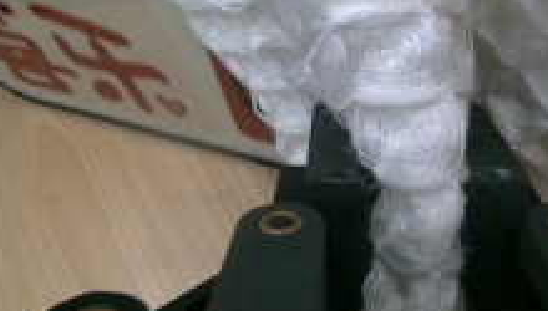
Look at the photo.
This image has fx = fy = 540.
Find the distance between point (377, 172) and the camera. 7.7 centimeters
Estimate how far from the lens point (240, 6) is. 9.1 centimeters
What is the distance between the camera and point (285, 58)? 9.4 centimeters
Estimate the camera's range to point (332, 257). 8.0 centimeters
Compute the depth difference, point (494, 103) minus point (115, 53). -9.4 centimeters
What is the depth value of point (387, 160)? 7.5 centimeters
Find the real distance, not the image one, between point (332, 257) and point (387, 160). 1.7 centimeters
